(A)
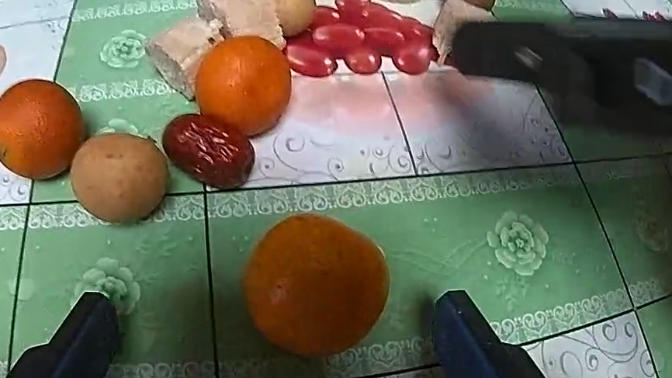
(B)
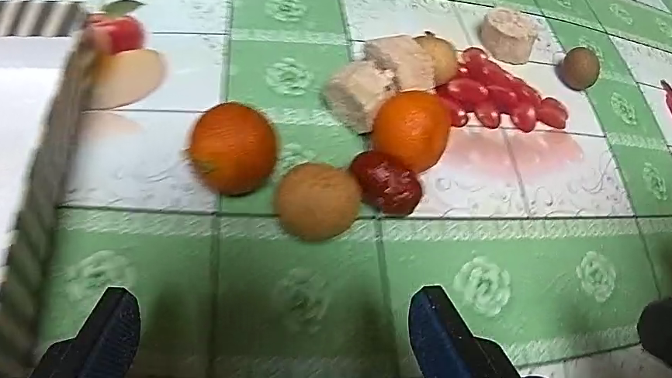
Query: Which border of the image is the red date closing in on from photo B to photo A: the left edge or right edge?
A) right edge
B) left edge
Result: B
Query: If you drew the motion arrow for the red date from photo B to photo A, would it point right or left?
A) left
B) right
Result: A
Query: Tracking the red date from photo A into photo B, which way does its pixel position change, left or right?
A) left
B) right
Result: B
